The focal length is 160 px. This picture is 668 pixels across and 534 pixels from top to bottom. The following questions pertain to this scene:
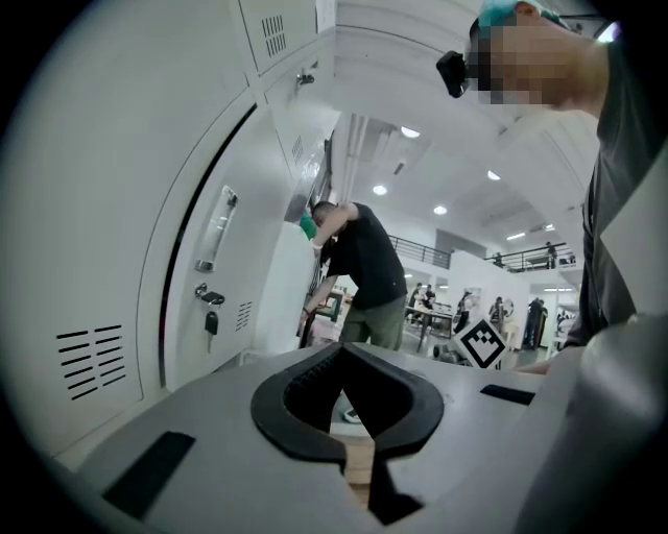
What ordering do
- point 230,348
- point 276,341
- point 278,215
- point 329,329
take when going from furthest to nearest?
point 329,329 > point 276,341 > point 278,215 > point 230,348

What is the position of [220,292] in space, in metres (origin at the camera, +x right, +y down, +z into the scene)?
(-0.182, 0.040, 0.206)

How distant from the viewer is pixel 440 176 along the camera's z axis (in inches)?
155.19

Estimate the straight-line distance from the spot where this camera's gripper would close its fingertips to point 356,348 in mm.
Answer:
16

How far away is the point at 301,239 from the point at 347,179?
5.680 m

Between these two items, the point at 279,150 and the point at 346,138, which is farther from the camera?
the point at 346,138

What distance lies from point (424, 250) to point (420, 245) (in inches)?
11.11

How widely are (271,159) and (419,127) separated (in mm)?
4280

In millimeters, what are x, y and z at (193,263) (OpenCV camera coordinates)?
(-164, -4, 139)

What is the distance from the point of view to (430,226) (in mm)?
6024

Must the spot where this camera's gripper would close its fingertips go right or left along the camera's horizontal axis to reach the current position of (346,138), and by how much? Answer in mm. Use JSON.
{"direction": "right", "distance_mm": 140}

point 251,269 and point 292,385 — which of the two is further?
point 251,269

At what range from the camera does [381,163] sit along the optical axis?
4.322 meters

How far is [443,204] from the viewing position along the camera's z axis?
4979 millimetres

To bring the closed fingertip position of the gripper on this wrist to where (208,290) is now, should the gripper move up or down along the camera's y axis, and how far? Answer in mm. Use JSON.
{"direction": "up", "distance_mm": 21}

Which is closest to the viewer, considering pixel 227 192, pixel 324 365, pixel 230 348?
pixel 324 365

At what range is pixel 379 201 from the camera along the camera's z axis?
237.41 inches

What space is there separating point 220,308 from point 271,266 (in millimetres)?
218

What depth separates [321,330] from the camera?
4.975 feet

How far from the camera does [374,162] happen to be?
14.342 ft

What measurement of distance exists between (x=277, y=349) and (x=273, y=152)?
0.599 meters

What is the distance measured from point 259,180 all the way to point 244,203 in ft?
0.192

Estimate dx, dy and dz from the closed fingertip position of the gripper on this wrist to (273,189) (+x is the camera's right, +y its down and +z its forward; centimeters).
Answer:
(-15.4, -22.4, 20.3)

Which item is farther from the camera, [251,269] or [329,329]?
[329,329]

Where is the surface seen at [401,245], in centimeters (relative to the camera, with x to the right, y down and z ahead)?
(248.7, -85.7, 618.4)

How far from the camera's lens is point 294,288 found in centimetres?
61.7

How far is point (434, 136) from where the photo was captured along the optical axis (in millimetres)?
2731
